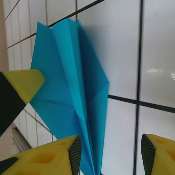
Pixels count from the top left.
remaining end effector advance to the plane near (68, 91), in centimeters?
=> That'd be 8.1 cm.
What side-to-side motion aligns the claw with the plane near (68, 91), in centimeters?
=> Around 4.9 cm to the left.
